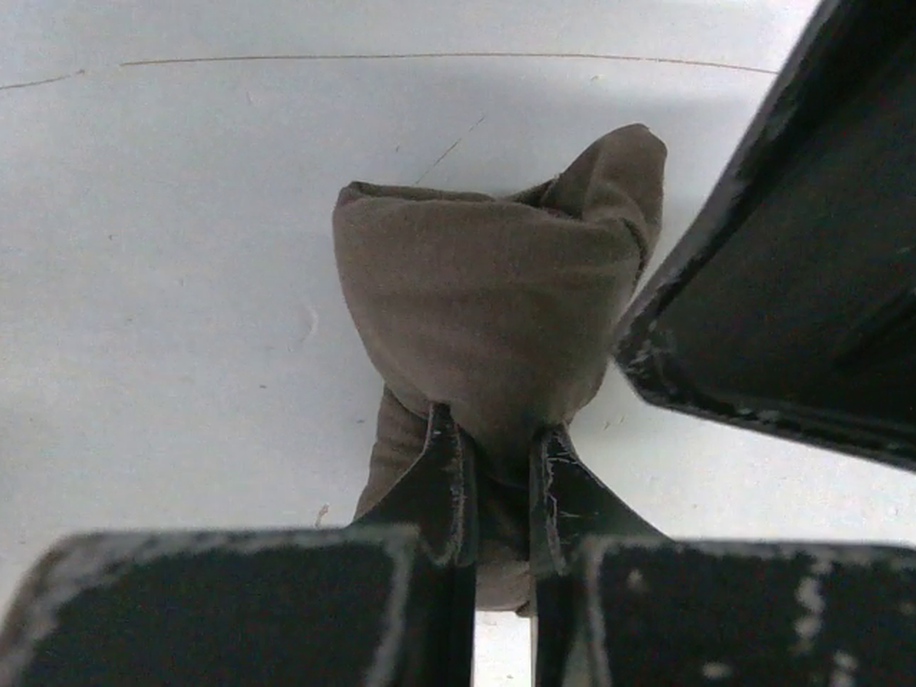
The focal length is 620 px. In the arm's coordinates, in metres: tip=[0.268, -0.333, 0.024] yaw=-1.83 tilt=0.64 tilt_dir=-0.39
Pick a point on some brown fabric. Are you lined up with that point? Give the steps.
Brown fabric: at (490, 279)
Where the gripper would land if lowered vertically: (505, 400)
Gap right in the picture: about -0.006 m
Gap up in the picture: about 0.039 m
Picture right, in the arm's axes = (cos(yaw), sin(yaw)) = (cos(-1.83), sin(-1.83)) = (-0.256, -0.967)
Picture up, in the arm's axes = (-sin(yaw), cos(yaw)) = (0.967, -0.256)
Move = gap right * picture right + gap up * picture up = -0.006 * (-0.256, -0.967) + 0.039 * (0.967, -0.256) = (0.039, -0.004) m
Goal = tip + move = (0.268, -0.333) + (0.039, -0.004) = (0.307, -0.337) m
Length of the move = sqrt(0.039^2 + (-0.004)^2) = 0.039 m
Lined up (within 0.02 m)? 0.039 >= 0.02, so no
